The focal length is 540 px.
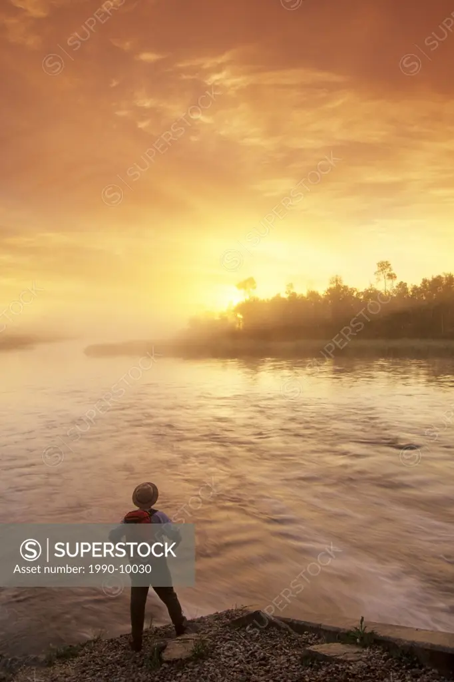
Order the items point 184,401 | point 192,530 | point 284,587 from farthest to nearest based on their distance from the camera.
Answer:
point 184,401 > point 192,530 > point 284,587

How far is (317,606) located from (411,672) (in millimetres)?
4292

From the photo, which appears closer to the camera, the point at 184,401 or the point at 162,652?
the point at 162,652

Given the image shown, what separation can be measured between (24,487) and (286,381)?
4160 centimetres

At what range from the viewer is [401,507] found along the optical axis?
53.2 ft

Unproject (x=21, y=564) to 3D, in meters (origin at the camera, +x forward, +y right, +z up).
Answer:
(12.08, -4.63, -5.03)

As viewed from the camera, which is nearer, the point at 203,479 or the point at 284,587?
the point at 284,587

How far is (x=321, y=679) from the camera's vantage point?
19.6 feet

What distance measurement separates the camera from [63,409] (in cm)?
4197

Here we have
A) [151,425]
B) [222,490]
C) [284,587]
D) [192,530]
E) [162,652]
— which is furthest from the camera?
[151,425]

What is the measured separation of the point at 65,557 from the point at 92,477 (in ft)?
28.5

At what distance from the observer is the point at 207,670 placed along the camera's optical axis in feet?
21.5

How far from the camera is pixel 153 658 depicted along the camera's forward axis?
700 centimetres

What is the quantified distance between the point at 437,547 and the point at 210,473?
10.7 meters

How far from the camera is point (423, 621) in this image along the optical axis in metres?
9.40

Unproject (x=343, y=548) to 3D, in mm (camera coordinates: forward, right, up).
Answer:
(13047, 2829, -5050)

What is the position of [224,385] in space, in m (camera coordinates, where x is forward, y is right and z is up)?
(57.91, -0.25, -4.86)

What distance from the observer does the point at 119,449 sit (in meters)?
27.0

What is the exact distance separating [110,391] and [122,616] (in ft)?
154

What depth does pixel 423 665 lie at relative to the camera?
6.23 m

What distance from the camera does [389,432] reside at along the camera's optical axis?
2806 centimetres

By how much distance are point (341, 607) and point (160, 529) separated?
4.56 m
